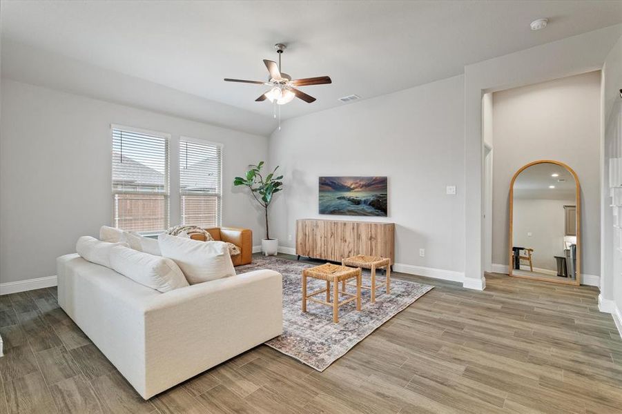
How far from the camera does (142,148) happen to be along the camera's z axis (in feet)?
16.8

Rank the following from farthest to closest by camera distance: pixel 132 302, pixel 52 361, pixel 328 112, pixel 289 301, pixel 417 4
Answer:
1. pixel 328 112
2. pixel 289 301
3. pixel 417 4
4. pixel 52 361
5. pixel 132 302

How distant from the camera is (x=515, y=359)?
2324mm

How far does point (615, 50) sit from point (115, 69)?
5958mm

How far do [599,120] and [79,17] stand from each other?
259 inches

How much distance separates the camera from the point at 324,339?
2.60 meters

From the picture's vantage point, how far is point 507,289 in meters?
4.11

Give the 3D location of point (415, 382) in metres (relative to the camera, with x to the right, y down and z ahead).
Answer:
(0.70, 1.19, 2.03)

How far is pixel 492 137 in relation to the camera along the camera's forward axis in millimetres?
5125

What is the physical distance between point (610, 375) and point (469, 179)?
2.59 m

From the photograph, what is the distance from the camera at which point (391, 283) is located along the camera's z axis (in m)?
4.36

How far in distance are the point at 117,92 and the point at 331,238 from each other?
13.6 ft

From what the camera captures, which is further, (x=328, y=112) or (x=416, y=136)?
(x=328, y=112)

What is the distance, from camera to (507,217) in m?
5.00

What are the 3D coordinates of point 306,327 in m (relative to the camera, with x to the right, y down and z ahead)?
(-0.04, 1.14, 2.85)

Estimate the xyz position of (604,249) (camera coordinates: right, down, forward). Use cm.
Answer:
(319, 46, 327)

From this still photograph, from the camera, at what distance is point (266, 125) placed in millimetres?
6816

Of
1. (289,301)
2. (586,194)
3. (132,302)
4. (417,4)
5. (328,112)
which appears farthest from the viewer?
(328,112)

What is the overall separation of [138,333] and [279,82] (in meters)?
2.81

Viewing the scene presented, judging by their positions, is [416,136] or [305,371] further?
[416,136]

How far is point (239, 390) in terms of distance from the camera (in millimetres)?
1938

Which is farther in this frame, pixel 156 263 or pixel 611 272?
pixel 611 272

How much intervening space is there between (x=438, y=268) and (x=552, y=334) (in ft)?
6.46
